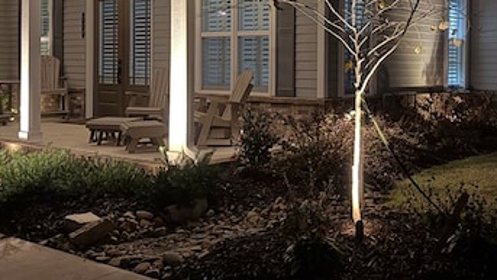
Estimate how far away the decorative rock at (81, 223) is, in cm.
632.8
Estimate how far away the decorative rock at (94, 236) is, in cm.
606.6
